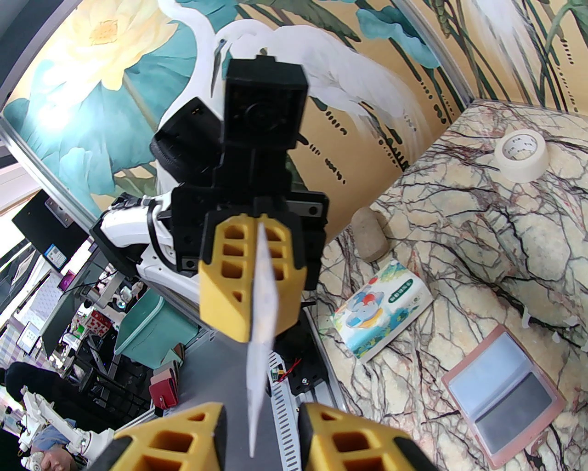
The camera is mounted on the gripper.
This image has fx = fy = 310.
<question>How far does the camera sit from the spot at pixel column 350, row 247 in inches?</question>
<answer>Roughly 25.5 inches.</answer>
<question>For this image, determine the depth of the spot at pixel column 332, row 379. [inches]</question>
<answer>17.4 inches.</answer>
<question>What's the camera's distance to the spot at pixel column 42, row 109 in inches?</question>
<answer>The depth is 22.9 inches.</answer>
